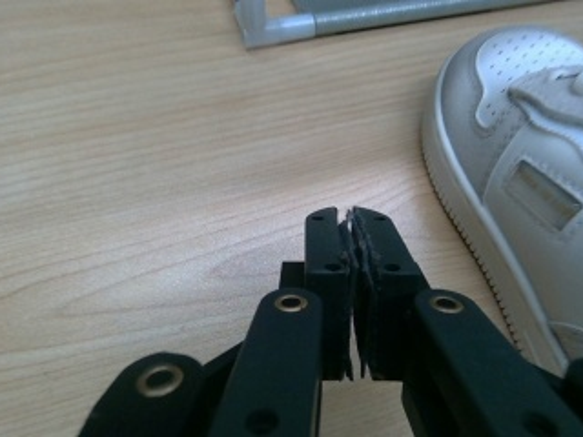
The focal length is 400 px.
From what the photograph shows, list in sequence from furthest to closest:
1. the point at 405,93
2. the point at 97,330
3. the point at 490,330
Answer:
1. the point at 405,93
2. the point at 97,330
3. the point at 490,330

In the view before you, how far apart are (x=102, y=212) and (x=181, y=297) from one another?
0.150 feet

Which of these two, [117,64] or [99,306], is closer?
[99,306]

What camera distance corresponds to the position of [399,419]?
0.118 m

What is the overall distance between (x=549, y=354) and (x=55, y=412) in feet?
0.470

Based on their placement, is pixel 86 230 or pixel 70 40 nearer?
pixel 86 230

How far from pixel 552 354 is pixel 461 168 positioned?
2.55 inches

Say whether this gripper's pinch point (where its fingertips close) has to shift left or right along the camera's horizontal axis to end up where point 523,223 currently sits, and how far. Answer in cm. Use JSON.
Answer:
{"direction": "right", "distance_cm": 5.6}

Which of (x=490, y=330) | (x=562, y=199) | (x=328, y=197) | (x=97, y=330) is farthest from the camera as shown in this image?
(x=328, y=197)

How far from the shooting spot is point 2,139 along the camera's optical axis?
0.533 feet

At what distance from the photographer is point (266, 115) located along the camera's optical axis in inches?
6.80

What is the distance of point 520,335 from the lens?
12.2 centimetres

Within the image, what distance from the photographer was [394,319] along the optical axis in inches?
3.03

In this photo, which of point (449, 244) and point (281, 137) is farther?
point (281, 137)

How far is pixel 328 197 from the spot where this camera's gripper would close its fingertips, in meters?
0.043

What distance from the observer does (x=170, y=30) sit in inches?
7.81

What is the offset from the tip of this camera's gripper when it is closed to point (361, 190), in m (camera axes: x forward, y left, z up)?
(0.042, -0.014, 0.019)

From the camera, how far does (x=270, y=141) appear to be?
6.53 inches

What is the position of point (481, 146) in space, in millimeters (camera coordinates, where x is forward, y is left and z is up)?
(131, -64, 24)

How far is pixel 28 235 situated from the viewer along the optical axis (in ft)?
0.466

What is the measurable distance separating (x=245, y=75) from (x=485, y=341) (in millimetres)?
159

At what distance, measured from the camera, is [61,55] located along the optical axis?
0.187 metres

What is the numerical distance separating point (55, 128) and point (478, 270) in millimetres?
176

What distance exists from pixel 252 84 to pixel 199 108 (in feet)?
0.088

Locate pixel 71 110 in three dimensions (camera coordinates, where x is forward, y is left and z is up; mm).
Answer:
(171, 93, 46)

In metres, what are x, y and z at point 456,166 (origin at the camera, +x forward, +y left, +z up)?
(0.139, -0.059, 0.019)

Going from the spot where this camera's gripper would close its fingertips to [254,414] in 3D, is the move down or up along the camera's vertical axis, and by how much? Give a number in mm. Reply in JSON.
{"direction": "down", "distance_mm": 17}
